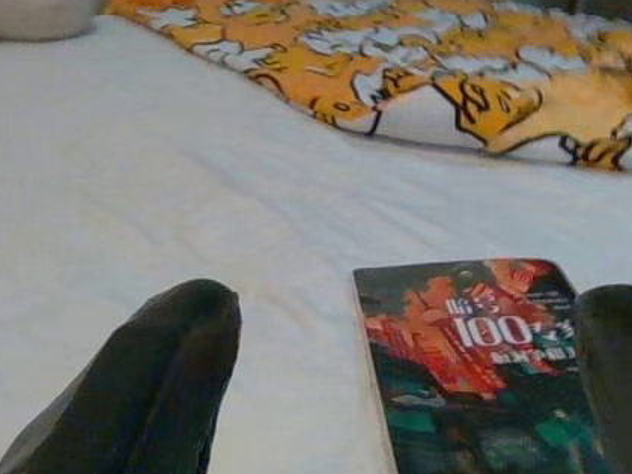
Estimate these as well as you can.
**Question:** What's the distance between the book at <491, 407> and the spot at pixel <548, 143> in inches? Number only.
**Answer:** 13.8

**Question:** What's the distance between the spot at pixel <476, 333> and the spot at pixel <395, 101> in inches? Number only.
**Answer:** 12.6

**Question:** What's the distance between the spot at pixel <127, 434> and the spot at pixel <476, 92> in inches? Number only.
**Answer:** 22.9

**Question:** What's the distance between the spot at pixel <593, 259> and the spot at pixel <587, 319> in inches? Number only.
**Answer:** 14.4

**Question:** I want to know how far the book at <491, 407> is from the camera. Use inches. Number only.
**Answer:** 11.8

**Question:** Is the distance from the camera to the spot at pixel <476, 333> smaller than the distance from the camera to the spot at pixel <476, 92>? Yes or no?
**Answer:** Yes.

**Question:** Tell me the distance from the camera to the spot at pixel <395, 101>. Use inches. Number only.
**Answer:** 23.7

**Question:** Camera-to-spot at pixel <593, 259> range in inches? Number only.
**Answer:** 16.9

